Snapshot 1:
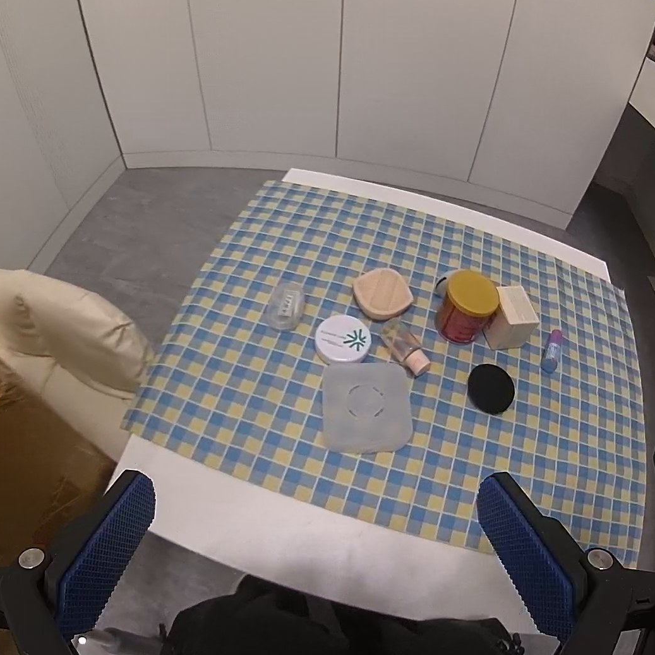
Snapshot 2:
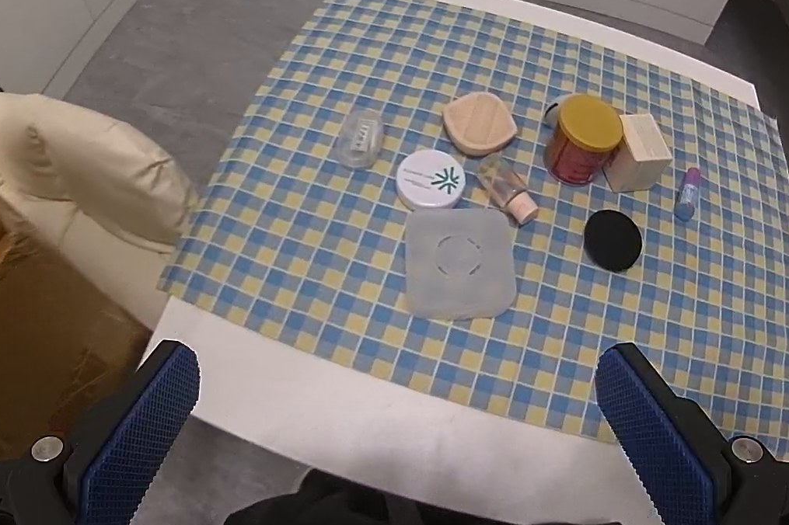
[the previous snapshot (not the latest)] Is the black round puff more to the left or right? Right.
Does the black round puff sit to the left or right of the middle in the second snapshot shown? Right.
